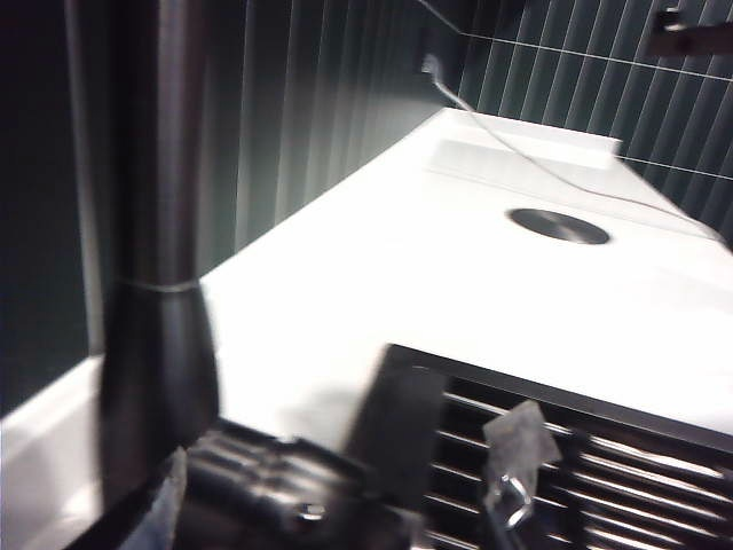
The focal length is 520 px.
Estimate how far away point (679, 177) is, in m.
1.840
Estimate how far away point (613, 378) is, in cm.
43.4
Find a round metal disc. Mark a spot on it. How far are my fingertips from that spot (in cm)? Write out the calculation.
Where the fingertips would meet: at (325, 484), depth: about 9.5 cm
Round metal disc: at (551, 224), depth: about 85.3 cm
Ahead = object depth - fingertip depth = 85.3 - 9.5 = 75.8 cm
Right of the fingertips: about 29.6 cm
Down from the fingertips: about -12.4 cm
Total distance = sqrt(ahead^2 + right^2 + down^2) = sqrt(75.8^2 + 29.6^2 + (-12.4)^2) = 82.3 cm
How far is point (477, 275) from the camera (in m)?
0.593
